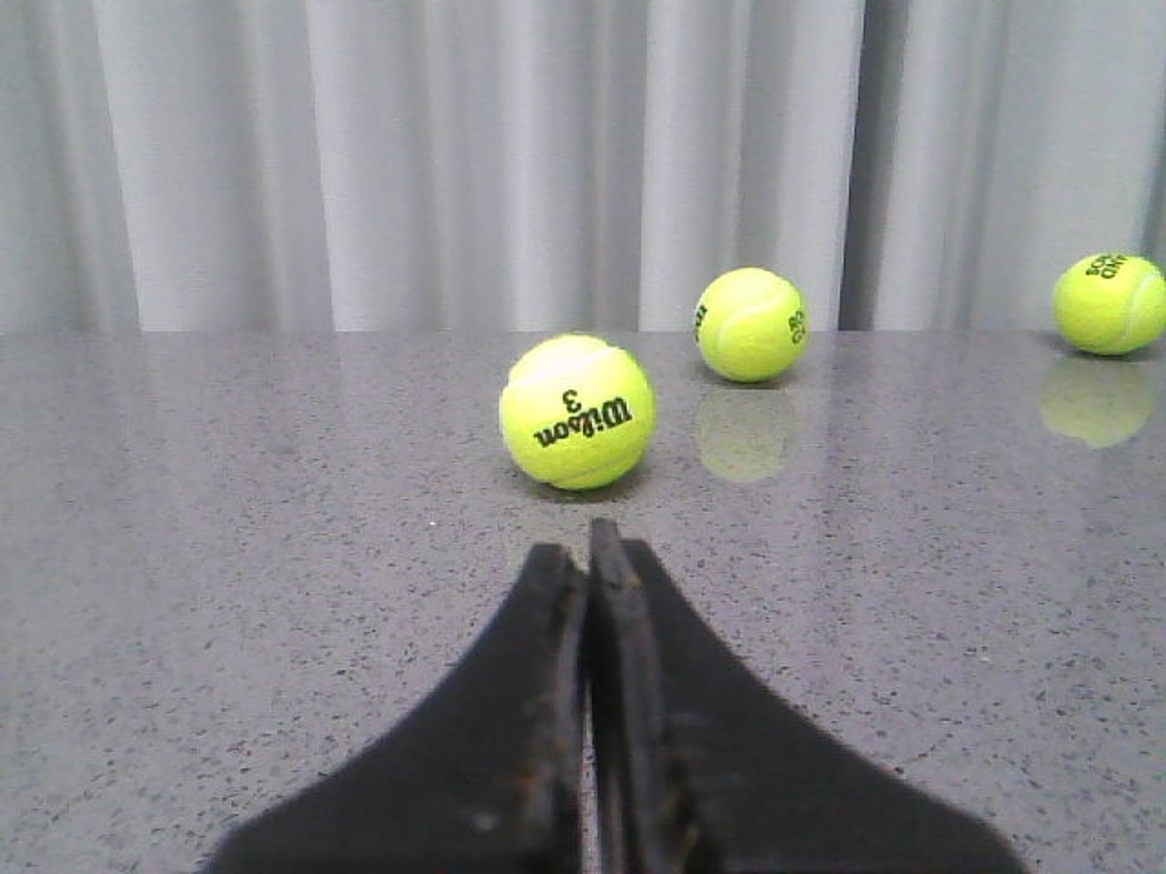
Does the width of the ball located at 576,405 exceed 0.039 m? Answer yes or no.
Yes.
I want to know how far the ball located at 576,405 is from the camera. No need to be exact.
Approximately 0.36 m.
